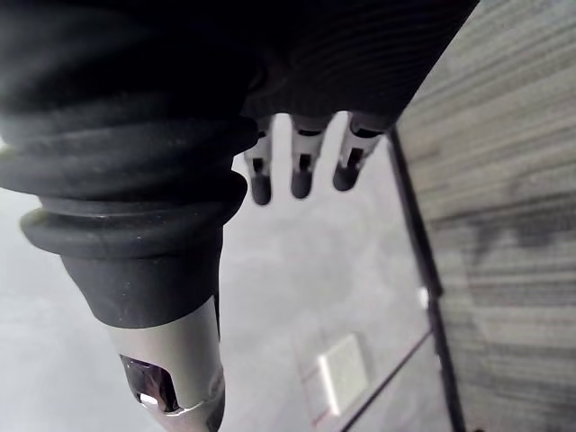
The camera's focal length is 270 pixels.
range to point (324, 403):
346mm.
viewer distance to point (86, 400):
194mm.
depth reading for point (151, 355):
67mm.
point (536, 304) distance from point (552, 120):
320mm.
point (417, 191) camera range:
605mm.
real distance point (86, 400) to point (151, 355):
192mm.
point (324, 403)–point (382, 389) distance:
143mm.
